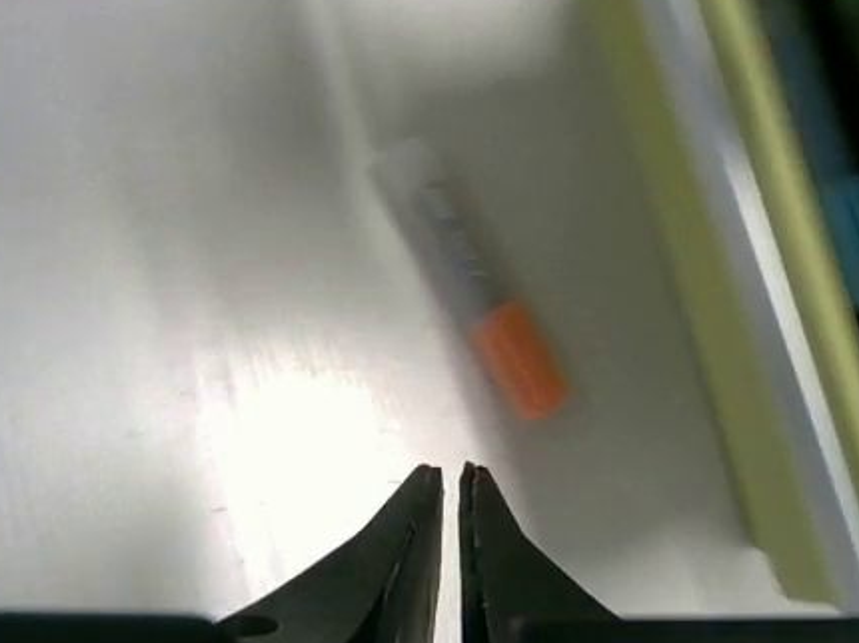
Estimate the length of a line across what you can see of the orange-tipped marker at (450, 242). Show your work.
True size: about 12.0 cm
Opposite edges: (396, 148), (549, 413)
Apparent size = sqrt((549 - 396)^2 + (413 - 148)^2) = 306 px
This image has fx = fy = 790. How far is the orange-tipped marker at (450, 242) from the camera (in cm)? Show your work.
Distance = focal length * true size / apparent size = 790 * 12.0 / 306 = 31.0 cm
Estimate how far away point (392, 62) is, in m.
0.31
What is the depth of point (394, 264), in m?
0.30
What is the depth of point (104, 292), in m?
0.26
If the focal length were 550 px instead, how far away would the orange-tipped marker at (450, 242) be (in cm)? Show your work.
Distance = focal length * true size / apparent size = 550 * 12.0 / 306 = 21.6 cm
